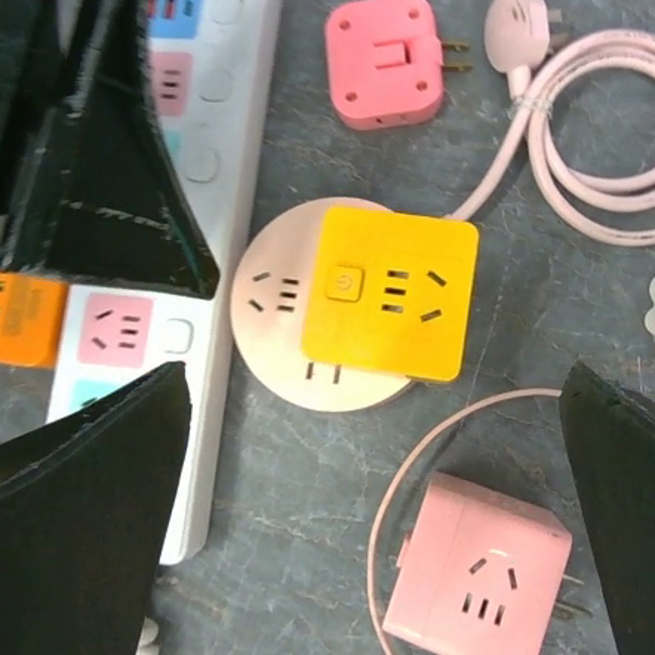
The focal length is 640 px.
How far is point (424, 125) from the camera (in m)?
0.335
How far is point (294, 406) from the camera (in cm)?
32.1
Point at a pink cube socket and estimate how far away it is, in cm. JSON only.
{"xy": [479, 568], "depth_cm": 24.4}
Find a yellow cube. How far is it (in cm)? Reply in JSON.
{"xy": [390, 292], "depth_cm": 23.4}
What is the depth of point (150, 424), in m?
0.121
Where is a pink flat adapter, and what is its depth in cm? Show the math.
Position in the image: (387, 60)
Edge pixels: (327, 69), (444, 54)
Size in the image = sqrt((444 - 327)^2 + (69 - 54)^2) = 118 px
Actual size ≈ 6.0 cm
Depth = focal length * actual size / size in the image = 640 * 6.0 / 118 = 32.5 cm
